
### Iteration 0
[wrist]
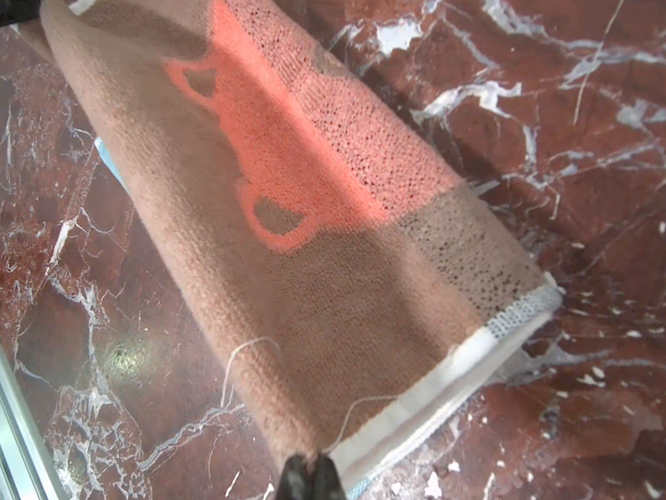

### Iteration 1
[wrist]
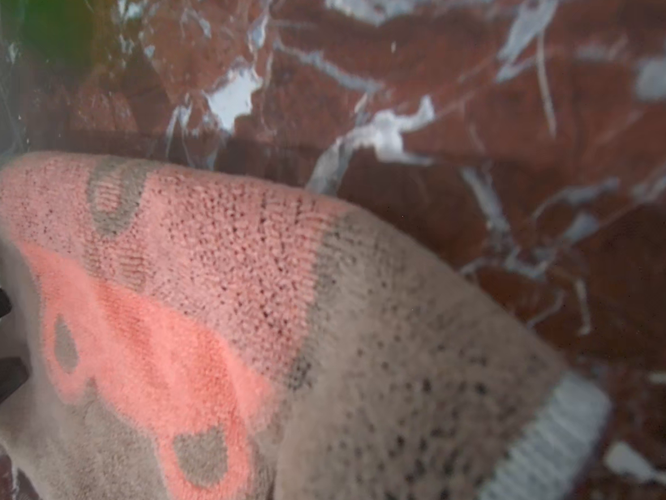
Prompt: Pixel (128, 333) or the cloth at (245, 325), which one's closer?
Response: the cloth at (245, 325)

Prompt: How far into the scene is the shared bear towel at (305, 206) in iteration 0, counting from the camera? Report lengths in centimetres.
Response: roughly 15.9 cm

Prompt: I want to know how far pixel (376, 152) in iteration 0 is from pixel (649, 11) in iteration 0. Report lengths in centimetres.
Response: roughly 10.2 cm

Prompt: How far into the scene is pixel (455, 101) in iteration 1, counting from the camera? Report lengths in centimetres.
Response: roughly 8.1 cm

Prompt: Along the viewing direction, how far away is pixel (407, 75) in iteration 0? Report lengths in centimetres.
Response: roughly 17.7 cm

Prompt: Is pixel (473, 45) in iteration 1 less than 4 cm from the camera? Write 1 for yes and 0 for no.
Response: 0

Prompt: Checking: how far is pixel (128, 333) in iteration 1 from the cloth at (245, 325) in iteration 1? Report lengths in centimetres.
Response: roughly 5.9 cm

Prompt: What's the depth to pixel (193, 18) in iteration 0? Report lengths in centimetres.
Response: roughly 20.0 cm

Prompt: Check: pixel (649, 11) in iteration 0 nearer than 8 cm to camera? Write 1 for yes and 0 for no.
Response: 0

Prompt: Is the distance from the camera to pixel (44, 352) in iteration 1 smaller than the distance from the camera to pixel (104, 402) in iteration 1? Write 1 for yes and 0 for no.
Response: 0

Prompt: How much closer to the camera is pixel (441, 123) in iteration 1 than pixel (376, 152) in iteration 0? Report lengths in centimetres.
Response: 7.5 cm

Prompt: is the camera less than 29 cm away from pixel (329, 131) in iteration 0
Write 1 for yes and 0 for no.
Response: 1

